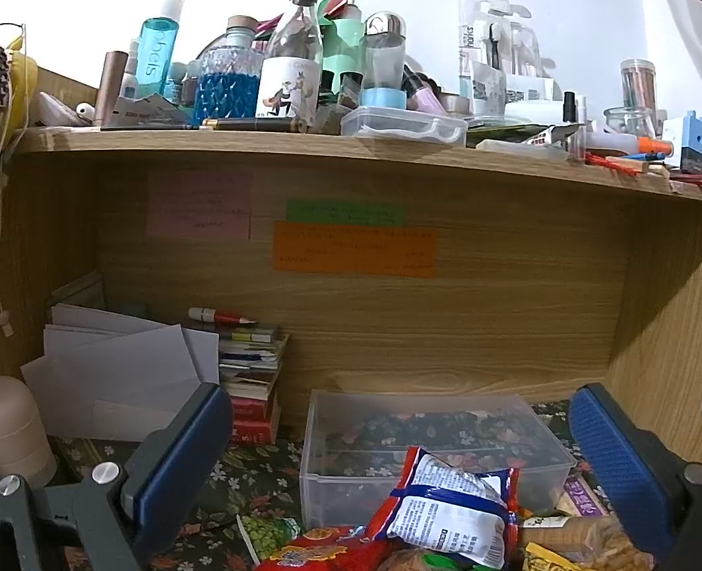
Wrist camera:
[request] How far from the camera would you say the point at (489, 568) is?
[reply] Around 23.2 cm.
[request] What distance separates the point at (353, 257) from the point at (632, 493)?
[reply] Somewhere around 45.8 cm.
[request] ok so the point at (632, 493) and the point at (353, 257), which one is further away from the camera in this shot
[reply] Farther: the point at (353, 257)
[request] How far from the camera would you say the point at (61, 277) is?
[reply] Close to 39.9 cm.
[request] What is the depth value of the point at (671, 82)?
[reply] The depth is 42.3 cm.
